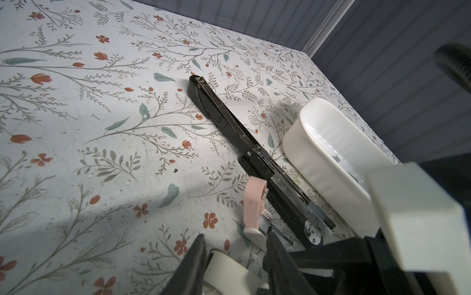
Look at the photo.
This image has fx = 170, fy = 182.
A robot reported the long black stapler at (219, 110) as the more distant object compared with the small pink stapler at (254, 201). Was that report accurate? Yes
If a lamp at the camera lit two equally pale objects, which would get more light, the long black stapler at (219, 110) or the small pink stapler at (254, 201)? The small pink stapler
